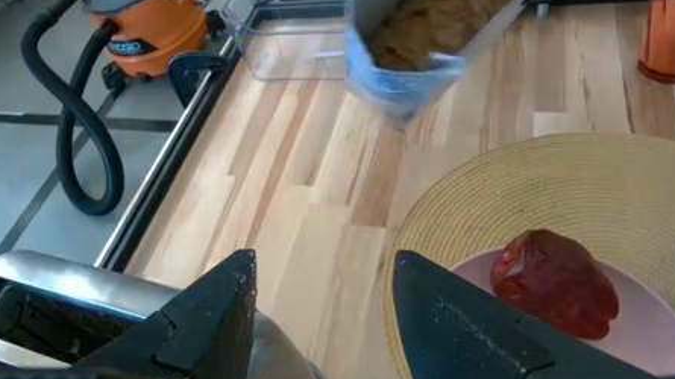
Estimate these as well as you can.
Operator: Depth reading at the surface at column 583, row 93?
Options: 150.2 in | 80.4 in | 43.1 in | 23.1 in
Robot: 23.1 in
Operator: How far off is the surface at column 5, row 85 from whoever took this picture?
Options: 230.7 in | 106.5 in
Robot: 106.5 in
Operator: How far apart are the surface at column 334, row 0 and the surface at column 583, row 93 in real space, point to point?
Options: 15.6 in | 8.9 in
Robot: 15.6 in
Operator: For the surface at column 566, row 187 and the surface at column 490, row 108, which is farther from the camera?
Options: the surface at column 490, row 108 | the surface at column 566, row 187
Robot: the surface at column 490, row 108
